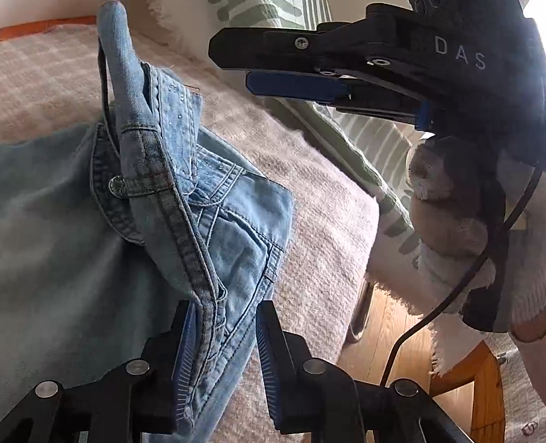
distance camera to the spot at pixel (72, 103): 241 mm
the spot at pixel (16, 92) or the spot at pixel (126, 387) nearer camera: the spot at pixel (126, 387)
depth at the spot at pixel (3, 120): 184 mm
estimated depth of the spot at pixel (294, 343): 88 mm
more distant of the spot at pixel (18, 432) / the spot at pixel (368, 122): the spot at pixel (368, 122)
the spot at pixel (368, 122)–the spot at pixel (3, 120) distance: 769 mm
